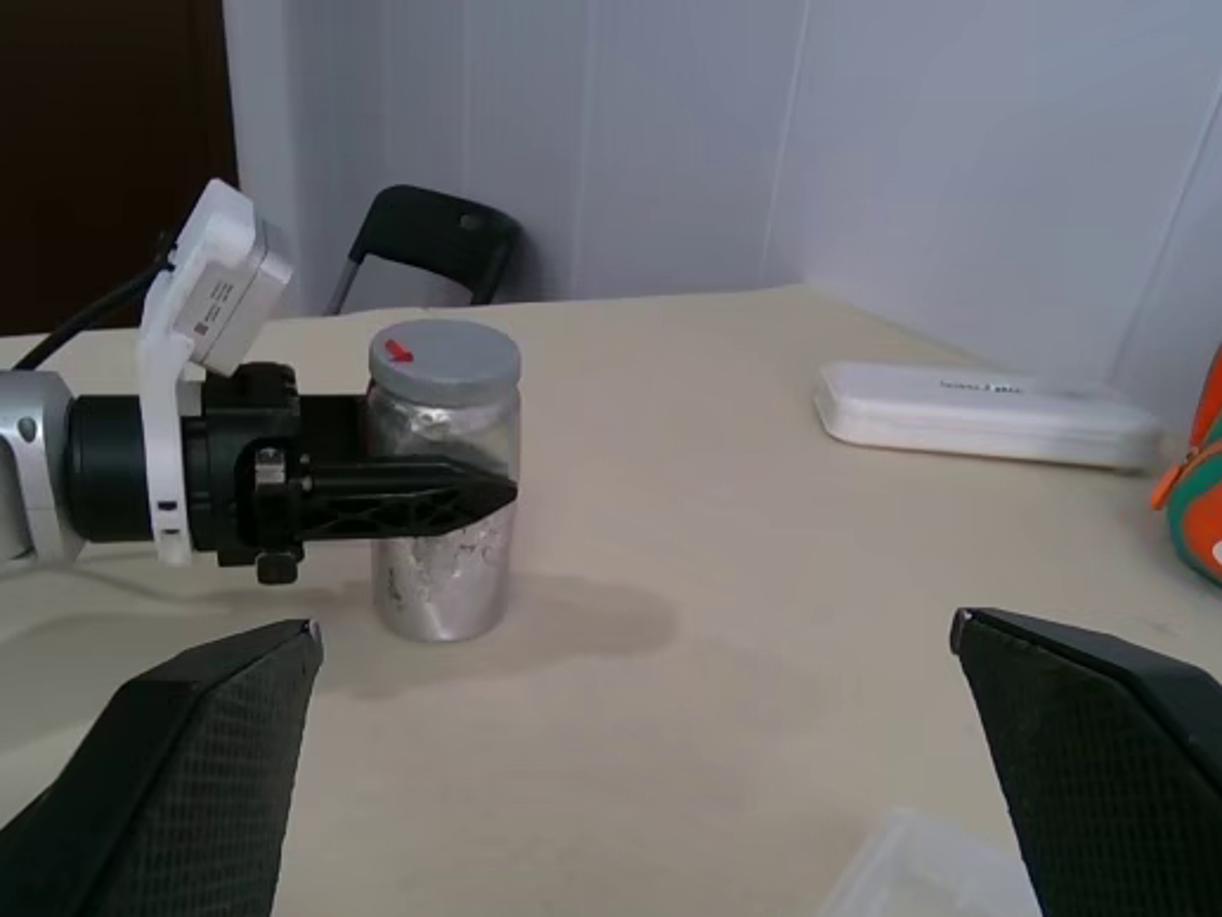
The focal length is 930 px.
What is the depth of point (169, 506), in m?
0.264
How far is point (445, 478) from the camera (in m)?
0.288
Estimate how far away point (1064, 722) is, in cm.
8.1
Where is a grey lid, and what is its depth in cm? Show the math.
Position in the image: (450, 365)
Edges: (369, 363), (518, 363)
Size in pixels = 518 - 369 = 149 px
True size ≈ 4.8 cm
Distance = focal length × true size / size in pixels = 930 × 4.8 / 149 = 30.0 cm
